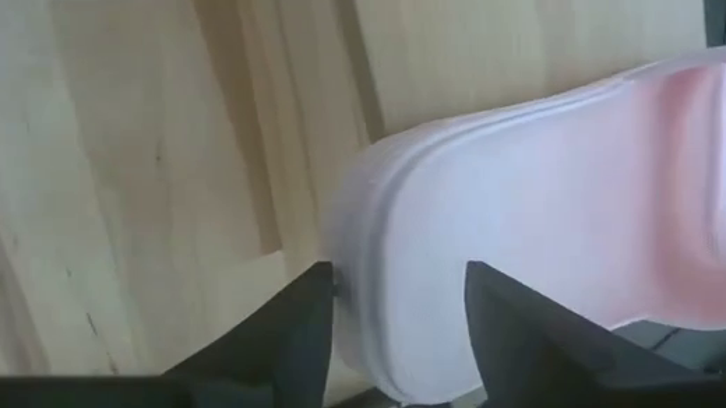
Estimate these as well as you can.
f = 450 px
[request] Of the spot at (566, 166) and the spot at (73, 169), which is a longer way from the camera?
[A] the spot at (566, 166)
[B] the spot at (73, 169)
[reply] [B]
[request] Is it the spot at (164, 344) or the spot at (422, 260) that's closer to the camera?
[A] the spot at (422, 260)
[B] the spot at (164, 344)
[reply] [A]
[request] From the camera, how far is the spot at (397, 377)?
[A] 12.2 centimetres
[B] 7.9 centimetres
[C] 29.5 centimetres
[D] 19.0 centimetres
[reply] [A]
[request] Let me know the depth of the spot at (312, 147).
[A] 20.3 centimetres
[B] 28.6 centimetres
[reply] [B]
[request] What's the range from the camera to the spot at (309, 144)?
[A] 51.2 centimetres
[B] 28.6 centimetres
[reply] [B]
